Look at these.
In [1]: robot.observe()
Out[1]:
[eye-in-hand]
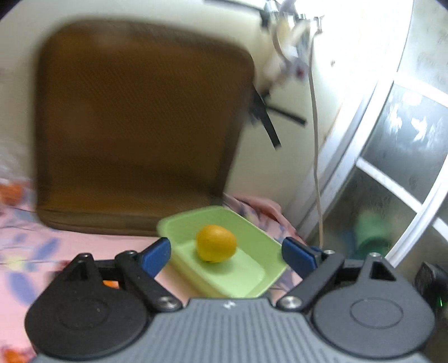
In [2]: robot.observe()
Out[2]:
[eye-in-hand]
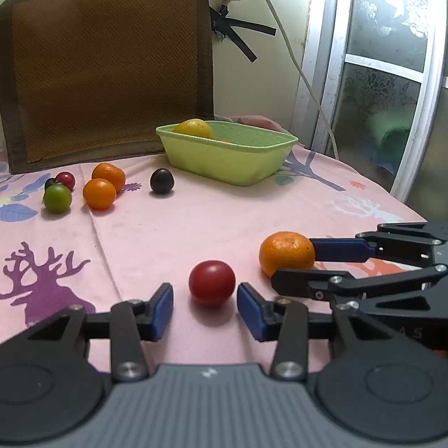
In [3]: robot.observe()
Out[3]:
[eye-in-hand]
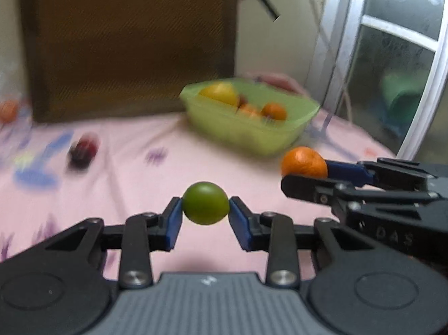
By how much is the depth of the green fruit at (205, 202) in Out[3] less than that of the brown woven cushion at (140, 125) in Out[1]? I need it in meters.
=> 0.150
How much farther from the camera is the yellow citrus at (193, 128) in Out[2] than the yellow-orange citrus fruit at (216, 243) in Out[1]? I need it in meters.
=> 0.055
